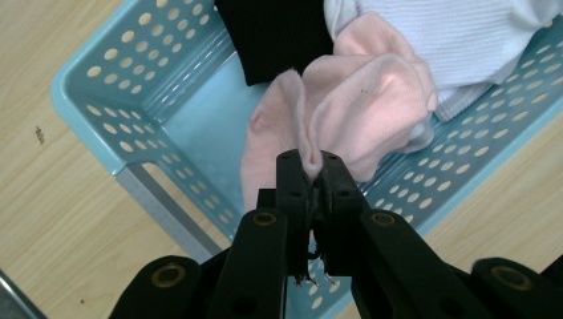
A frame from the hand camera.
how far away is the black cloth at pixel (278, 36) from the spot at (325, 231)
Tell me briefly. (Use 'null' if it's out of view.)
The spot at (325, 231) and the black cloth at pixel (278, 36) are 6.7 inches apart.

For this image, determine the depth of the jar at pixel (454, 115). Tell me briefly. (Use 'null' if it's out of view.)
null

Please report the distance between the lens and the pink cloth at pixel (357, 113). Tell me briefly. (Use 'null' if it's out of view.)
The distance between the lens and the pink cloth at pixel (357, 113) is 5.6 inches.

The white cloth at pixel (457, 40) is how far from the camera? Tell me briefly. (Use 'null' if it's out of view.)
The white cloth at pixel (457, 40) has a depth from the camera of 8.0 inches.

